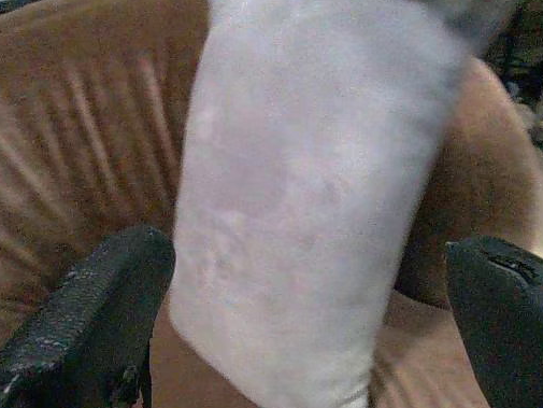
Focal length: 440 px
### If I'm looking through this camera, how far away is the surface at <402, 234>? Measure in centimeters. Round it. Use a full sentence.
From the lens, the surface at <402, 234> is about 36 cm away.

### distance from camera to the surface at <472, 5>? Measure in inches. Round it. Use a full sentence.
Relative to the camera, the surface at <472, 5> sits at a depth of 11 in.

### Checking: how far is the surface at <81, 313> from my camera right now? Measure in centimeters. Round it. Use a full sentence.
The distance from the camera to the surface at <81, 313> is 6 cm.

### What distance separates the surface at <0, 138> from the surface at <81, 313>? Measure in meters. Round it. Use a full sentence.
The real-world distance between the surface at <0, 138> and the surface at <81, 313> is approximately 0.62 m.

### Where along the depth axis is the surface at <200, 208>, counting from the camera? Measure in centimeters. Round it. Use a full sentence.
The camera is separated from the surface at <200, 208> by 44 cm.

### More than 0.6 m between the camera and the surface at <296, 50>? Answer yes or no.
no

